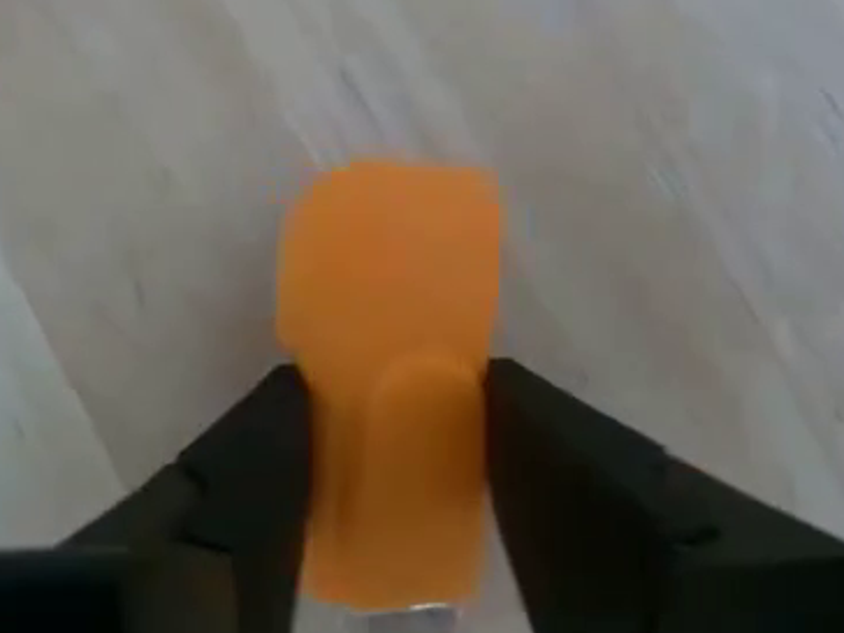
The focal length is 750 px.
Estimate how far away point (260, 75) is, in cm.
10.0
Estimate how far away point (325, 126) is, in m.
0.101
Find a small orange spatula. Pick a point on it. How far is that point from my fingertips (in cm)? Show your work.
Where the fingertips would meet: at (388, 388), depth ≈ 11.0 cm
Small orange spatula: at (388, 300), depth ≈ 8.9 cm
Forward = object depth − fingertip depth = 8.9 − 11.0 = -2.1 cm
Right of the fingertips ≈ -0.2 cm
Down from the fingertips ≈ -1.4 cm
Straight-line distance = √(forward² + right² + down²) = √((-2.1)² + (-0.2)² + (-1.4)²) = 2.5 cm
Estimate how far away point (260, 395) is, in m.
0.092
